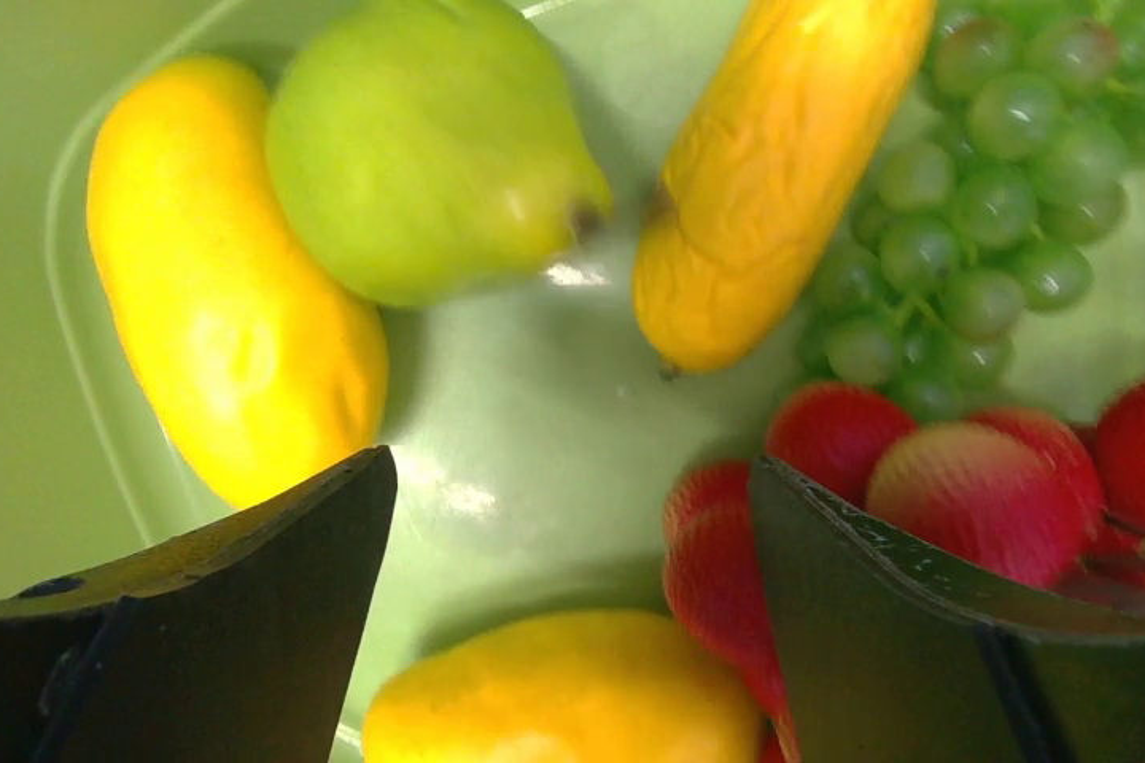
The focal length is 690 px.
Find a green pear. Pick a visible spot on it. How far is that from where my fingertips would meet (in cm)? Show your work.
Where the fingertips would meet: pixel (570, 466), depth ~ 14.9 cm
Green pear: pixel (420, 143), depth ~ 13.6 cm
Ahead = object depth - fingertip depth = 13.6 - 14.9 = -1.3 cm
Right of the fingertips ~ -2.9 cm
Down from the fingertips ~ -6.6 cm
Distance = sqrt(ahead**2 + right**2 + down**2) = sqrt((-1.3)**2 + (-2.9)**2 + (-6.6)**2) = 7.3 cm
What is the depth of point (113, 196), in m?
0.161
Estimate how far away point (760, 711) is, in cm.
19.2
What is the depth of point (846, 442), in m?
0.160
